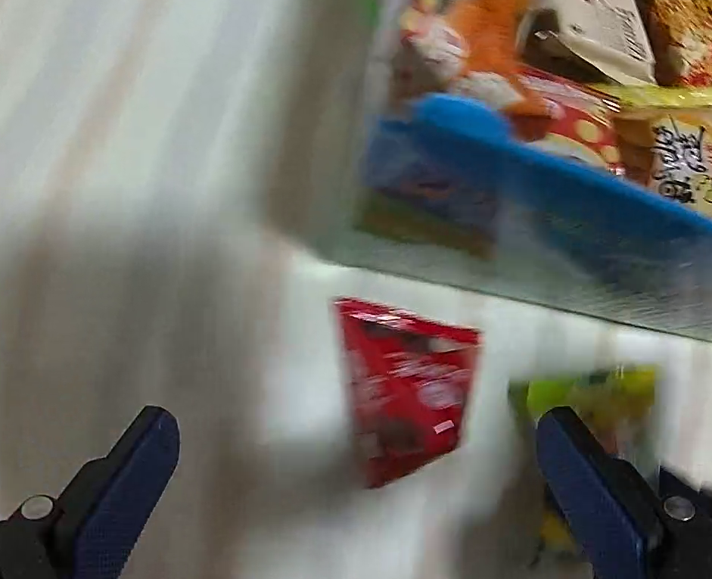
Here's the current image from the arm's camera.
The distance between the lens and the spot at pixel (x=506, y=150) is 0.08 meters.
The 3D distance between the spot at pixel (x=105, y=326) and the spot at pixel (x=70, y=517) comes to 0.10 meters.
Of the spot at pixel (x=392, y=306) and the spot at pixel (x=500, y=151), the more remote from the camera is the spot at pixel (x=392, y=306).
The spot at pixel (x=46, y=459) has a depth from the camera of 0.14 meters.
